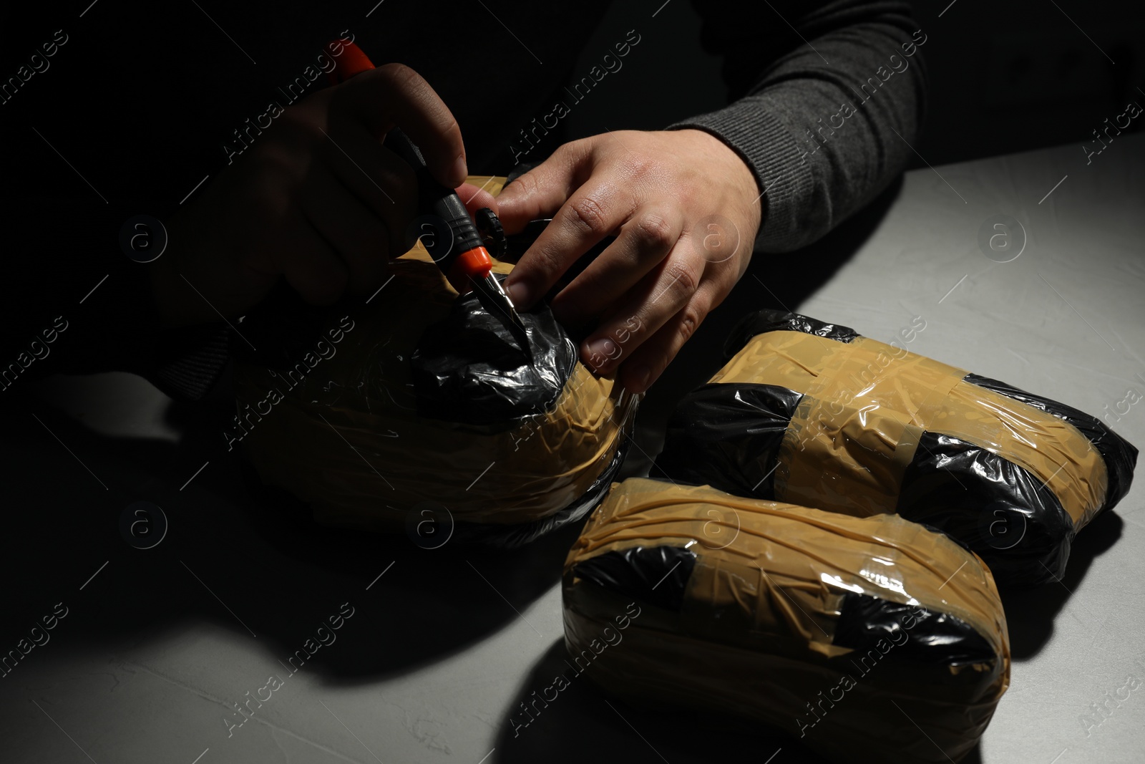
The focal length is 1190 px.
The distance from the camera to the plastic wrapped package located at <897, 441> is 508 mm.
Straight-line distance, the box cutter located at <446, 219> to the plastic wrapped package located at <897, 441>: 214 mm.
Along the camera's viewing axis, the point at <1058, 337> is 680 mm out.
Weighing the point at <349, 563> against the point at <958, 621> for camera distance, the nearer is the point at <958, 621>.
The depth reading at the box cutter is 507 mm.
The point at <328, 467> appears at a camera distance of 525 mm.
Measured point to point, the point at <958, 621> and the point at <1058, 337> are 306 mm apart.
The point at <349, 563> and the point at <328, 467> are 51 mm apart.
